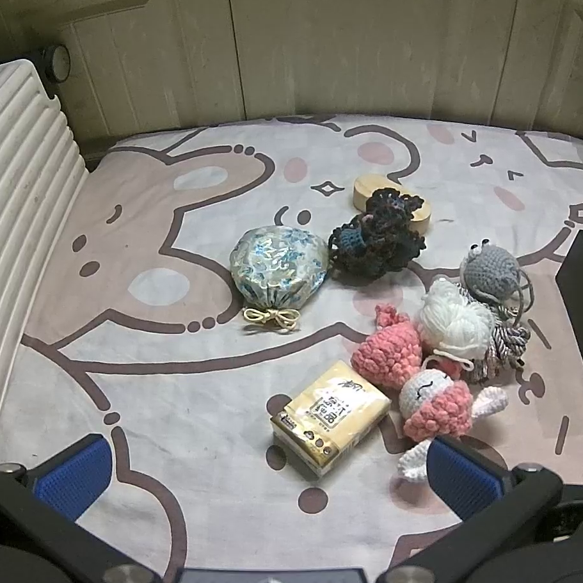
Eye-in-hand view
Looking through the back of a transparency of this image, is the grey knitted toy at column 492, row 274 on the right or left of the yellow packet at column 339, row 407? left
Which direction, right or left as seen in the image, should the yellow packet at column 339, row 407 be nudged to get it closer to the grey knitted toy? right
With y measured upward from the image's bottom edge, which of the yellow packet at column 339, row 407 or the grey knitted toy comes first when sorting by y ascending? the yellow packet
